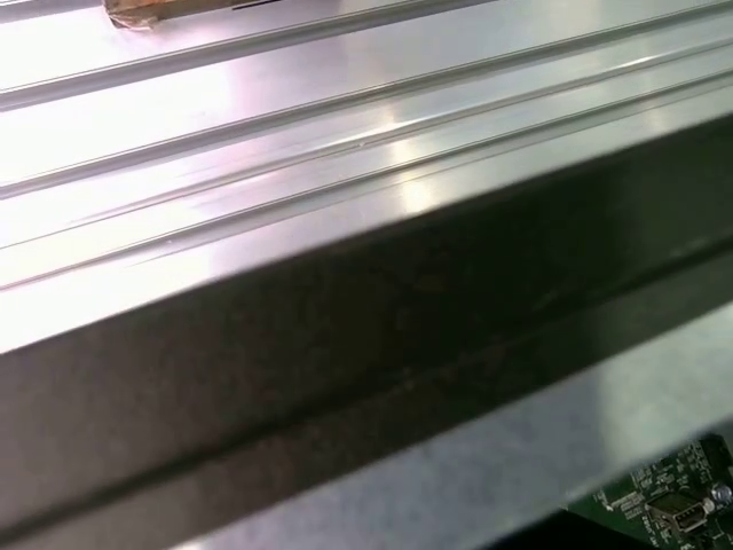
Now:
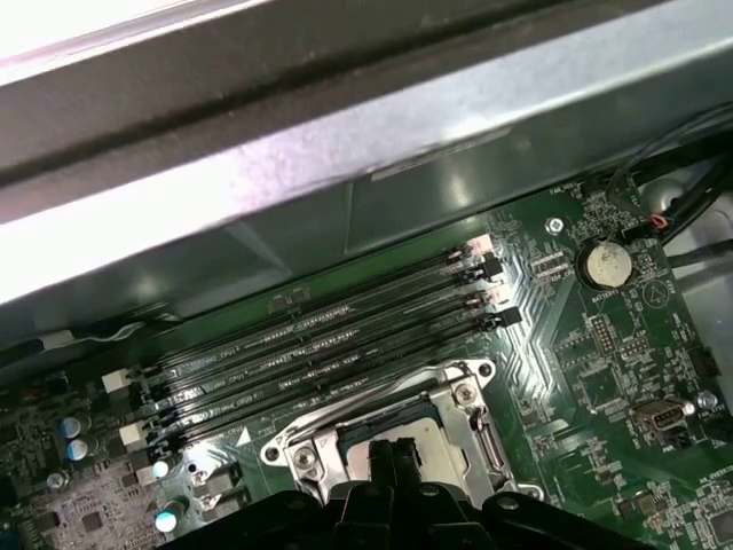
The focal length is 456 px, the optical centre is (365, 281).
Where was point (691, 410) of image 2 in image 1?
[711, 508]
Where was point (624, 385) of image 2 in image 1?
[639, 477]
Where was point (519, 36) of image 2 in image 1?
moved
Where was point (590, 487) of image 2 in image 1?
out of view
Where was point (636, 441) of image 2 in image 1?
[654, 540]
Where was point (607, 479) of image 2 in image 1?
out of view
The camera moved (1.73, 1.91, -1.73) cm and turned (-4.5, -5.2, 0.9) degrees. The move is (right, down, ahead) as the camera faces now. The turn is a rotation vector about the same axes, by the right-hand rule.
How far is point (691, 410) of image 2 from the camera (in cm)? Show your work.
Match in image 1: (711, 508)
Lens distortion: small
Corrected for the turn = (711, 508) rotated by (4.5, 5.2, -0.9) degrees = (770, 474)
Parallax in x = 770 - 691 = 79 px
Pixels from centre = 770 - 365 = 405 px
Depth = (focal length × move right - pixels from centre × move ahead) / parallax = (456 × 1.73 - 405 × (-1.73)) / 79 = (788.88 - (-700.65)) / 79 = 1489.53 / 79 = 18.9 cm
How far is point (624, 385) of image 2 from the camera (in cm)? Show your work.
Match in image 1: (639, 477)
Lens distortion: small
Corrected for the turn = (639, 477) rotated by (4.5, 5.2, -0.9) degrees = (692, 442)
Parallax in x = 692 - 624 = 68 px
Pixels from centre = 692 - 365 = 327 px
Depth = (focal length × move right - pixels from centre × move ahead) / parallax = (456 × 1.73 - 327 × (-1.73)) / 68 = (788.88 - (-565.71)) / 68 = 1354.59 / 68 = 19.9 cm
